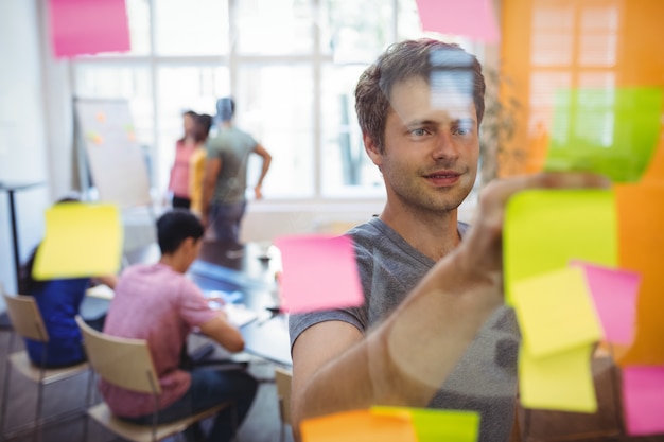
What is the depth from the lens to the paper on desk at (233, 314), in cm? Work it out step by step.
Edge pixels: (210, 301), (249, 323)
Real size across the view ≈ 14.1 cm
Apparent size = √((249 − 210)² + (323 − 301)²) = 45 px
Focal length ≈ 540 px
Depth = focal length × real size ÷ apparent size = 540 × 14.1 ÷ 45 = 169.2 cm
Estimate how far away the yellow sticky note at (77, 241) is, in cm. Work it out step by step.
Edge pixels: (38, 246), (122, 246)
Real size across the view ≈ 7.8 cm
Apparent size = 122 − 38 = 84 px
Depth = focal length × real size ÷ apparent size = 540 × 7.8 ÷ 84 = 50.1 cm
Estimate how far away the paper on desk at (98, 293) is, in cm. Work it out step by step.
Edge pixels: (86, 290), (114, 295)
Real size across the view ≈ 11.3 cm
Apparent size = √((114 − 86)² + (295 − 290)²) = 28 px
Depth = focal length × real size ÷ apparent size = 540 × 11.3 ÷ 28 = 217.9 cm
